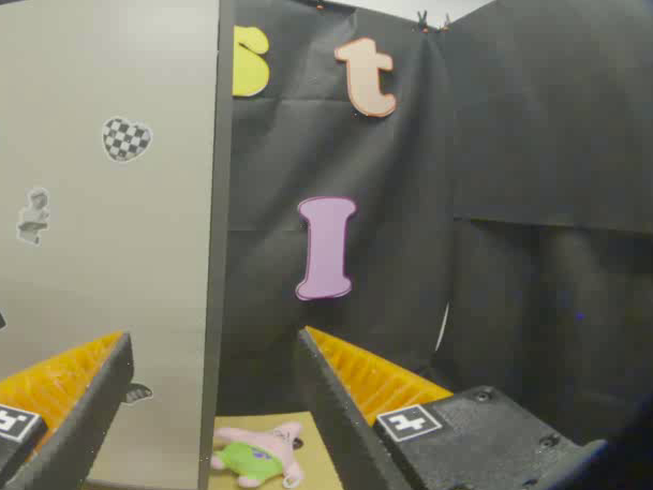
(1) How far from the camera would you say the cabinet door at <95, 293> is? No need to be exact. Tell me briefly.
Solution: 0.29 metres or so.
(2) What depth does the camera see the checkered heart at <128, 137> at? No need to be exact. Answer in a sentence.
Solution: Its depth is about 0.27 metres.
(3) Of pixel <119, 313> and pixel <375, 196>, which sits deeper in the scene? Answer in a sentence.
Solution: It's pixel <375, 196>.
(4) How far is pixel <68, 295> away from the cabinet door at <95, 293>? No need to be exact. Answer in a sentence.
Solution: The distance is about 0.03 metres.
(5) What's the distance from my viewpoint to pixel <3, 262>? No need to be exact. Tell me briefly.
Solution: 0.25 metres, roughly.
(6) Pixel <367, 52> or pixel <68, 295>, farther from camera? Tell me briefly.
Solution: Farther: pixel <367, 52>
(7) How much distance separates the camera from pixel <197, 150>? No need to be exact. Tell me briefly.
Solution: Roughly 0.30 metres.
